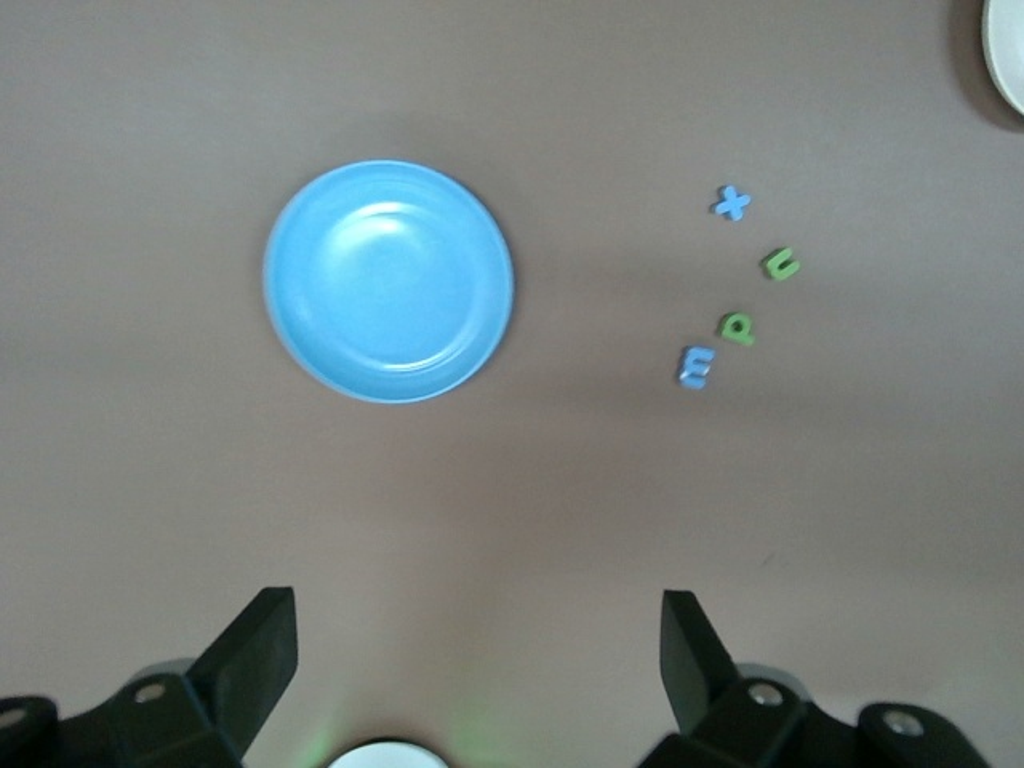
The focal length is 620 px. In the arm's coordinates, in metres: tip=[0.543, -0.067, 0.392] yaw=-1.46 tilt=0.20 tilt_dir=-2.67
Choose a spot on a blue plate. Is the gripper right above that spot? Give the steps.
Blue plate: at (389, 264)
Going straight down, the gripper lands at: (471, 342)
Offset right in the image: about -0.067 m
Offset up in the image: about 0.067 m
Image right, in the arm's axes = (cos(yaw), sin(yaw)) = (cos(-1.46), sin(-1.46)) = (0.111, -0.994)
Image up, in the arm's axes = (-sin(yaw), cos(yaw)) = (0.994, 0.111)
Move = offset right * image right + offset up * image up = -0.067 * (0.111, -0.994) + 0.067 * (0.994, 0.111) = (0.059, 0.074) m
Goal = tip + move = (0.543, -0.067) + (0.059, 0.074) = (0.602, 0.007) m
Distance to move = sqrt(0.059^2 + 0.074^2) = 0.095 m
Lined up (within 0.02 m)? 0.095 >= 0.02, so no
